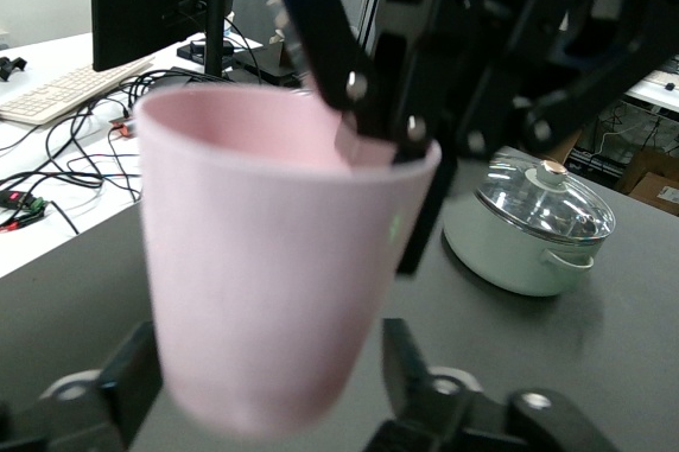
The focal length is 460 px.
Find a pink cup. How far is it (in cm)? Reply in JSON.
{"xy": [277, 241], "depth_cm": 9.7}
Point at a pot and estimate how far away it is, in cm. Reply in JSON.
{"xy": [532, 229], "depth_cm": 67.2}
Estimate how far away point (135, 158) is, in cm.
88.1
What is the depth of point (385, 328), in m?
0.154
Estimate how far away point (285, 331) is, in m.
0.109
